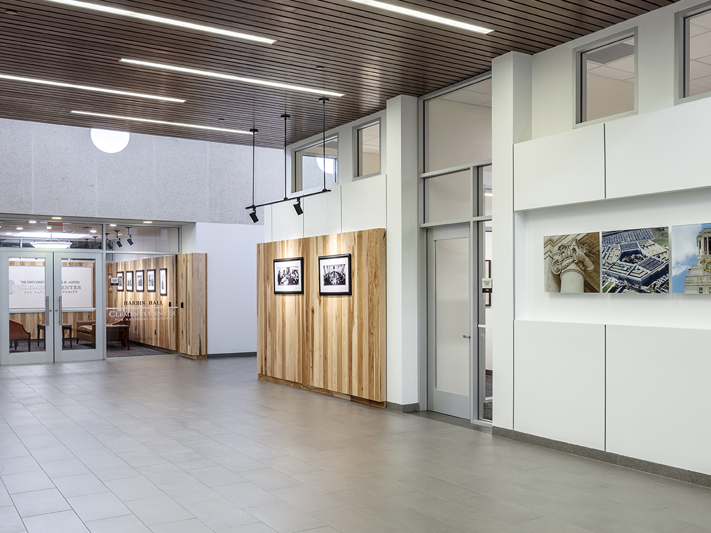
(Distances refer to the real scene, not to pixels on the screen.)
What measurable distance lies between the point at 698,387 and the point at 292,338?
6.83 meters

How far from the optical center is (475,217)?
26.9 ft

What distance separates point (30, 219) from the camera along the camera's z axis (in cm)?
1485

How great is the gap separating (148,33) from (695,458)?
19.0 ft

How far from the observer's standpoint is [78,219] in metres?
15.4

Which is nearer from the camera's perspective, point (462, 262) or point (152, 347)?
point (462, 262)

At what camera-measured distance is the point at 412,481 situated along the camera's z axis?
581 cm

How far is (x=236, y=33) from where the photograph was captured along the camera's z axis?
6.83 m

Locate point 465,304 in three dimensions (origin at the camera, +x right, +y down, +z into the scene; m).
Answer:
(1.24, 0.42, 8.44)

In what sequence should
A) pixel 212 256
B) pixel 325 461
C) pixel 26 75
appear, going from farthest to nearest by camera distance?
1. pixel 212 256
2. pixel 26 75
3. pixel 325 461

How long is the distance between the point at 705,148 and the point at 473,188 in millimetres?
3085

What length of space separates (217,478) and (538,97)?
461 cm

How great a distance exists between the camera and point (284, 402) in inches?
385

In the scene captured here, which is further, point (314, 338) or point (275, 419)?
point (314, 338)

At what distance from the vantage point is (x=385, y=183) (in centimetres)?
949

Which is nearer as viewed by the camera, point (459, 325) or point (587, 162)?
point (587, 162)

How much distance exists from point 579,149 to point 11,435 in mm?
6170

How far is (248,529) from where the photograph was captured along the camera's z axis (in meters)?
4.75

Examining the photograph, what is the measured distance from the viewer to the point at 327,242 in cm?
1060

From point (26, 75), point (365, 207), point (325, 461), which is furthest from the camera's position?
point (365, 207)

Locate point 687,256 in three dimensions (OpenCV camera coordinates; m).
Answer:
(2.59, -0.08, 5.75)

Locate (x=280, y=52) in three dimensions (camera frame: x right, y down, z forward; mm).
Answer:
(-735, -2120, 7424)

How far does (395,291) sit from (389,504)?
13.6 ft
